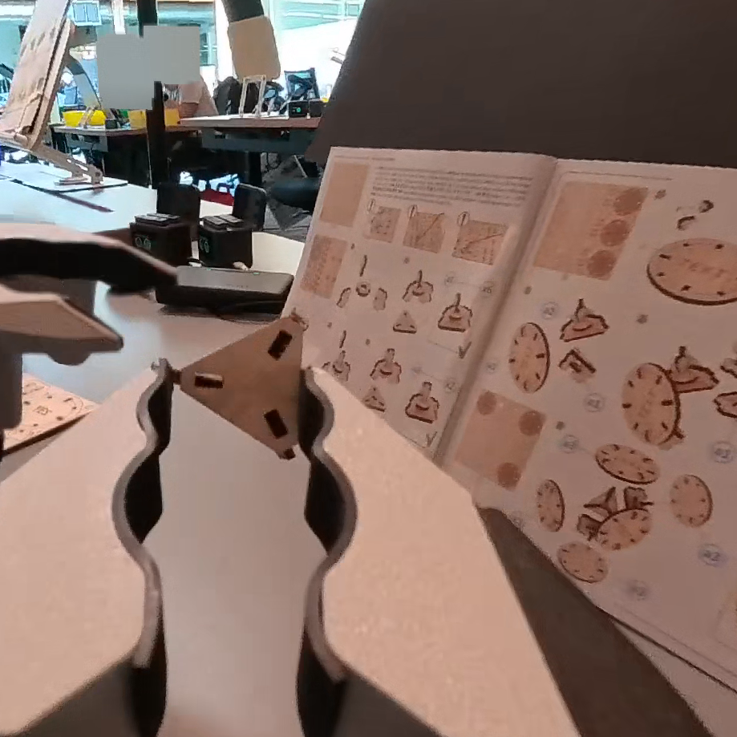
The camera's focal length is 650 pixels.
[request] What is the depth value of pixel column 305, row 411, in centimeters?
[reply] Roughly 12.8cm.
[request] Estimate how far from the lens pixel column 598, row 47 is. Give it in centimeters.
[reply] Roughly 33.7cm.
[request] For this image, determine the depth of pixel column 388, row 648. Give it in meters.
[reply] Roughly 0.071m.
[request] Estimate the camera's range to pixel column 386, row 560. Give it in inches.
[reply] Roughly 3.3in.
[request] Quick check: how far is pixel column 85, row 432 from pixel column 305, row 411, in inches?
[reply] Roughly 1.7in.
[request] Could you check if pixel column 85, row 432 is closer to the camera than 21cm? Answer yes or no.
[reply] Yes.
